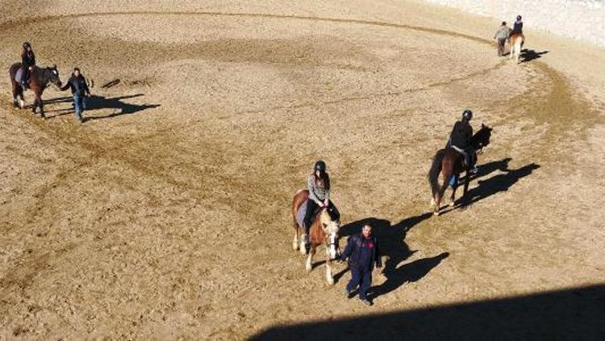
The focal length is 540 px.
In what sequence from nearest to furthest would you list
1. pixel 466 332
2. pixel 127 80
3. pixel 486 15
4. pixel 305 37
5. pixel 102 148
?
pixel 466 332
pixel 102 148
pixel 127 80
pixel 305 37
pixel 486 15

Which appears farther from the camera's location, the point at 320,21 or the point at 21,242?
the point at 320,21

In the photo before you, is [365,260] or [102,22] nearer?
[365,260]

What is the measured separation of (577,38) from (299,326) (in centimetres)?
3598

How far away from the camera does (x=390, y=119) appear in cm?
2312

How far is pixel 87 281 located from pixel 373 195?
8.54m

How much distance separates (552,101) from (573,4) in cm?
1782

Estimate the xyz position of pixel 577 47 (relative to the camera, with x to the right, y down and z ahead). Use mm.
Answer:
(18738, -8368, 37000)

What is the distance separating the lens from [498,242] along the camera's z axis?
1433 cm

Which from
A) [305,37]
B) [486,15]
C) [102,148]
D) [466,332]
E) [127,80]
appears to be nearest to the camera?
[466,332]

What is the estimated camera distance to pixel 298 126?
22078 mm

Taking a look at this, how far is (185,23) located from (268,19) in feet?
19.3

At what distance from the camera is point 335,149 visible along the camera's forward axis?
66.2 ft

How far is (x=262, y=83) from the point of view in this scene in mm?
26906

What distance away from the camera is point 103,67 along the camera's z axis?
28.5 meters

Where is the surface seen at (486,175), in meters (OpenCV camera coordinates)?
(6.24, 0.18, 18.42)

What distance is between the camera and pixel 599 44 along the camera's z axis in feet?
122

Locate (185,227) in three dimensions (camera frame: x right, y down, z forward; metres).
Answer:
(-3.17, 1.55, 14.80)

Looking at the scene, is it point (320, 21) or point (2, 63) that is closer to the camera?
point (2, 63)

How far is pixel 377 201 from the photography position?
1652 cm

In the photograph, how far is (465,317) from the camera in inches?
452

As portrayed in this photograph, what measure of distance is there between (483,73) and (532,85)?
9.02 feet

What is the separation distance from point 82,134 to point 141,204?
627 cm
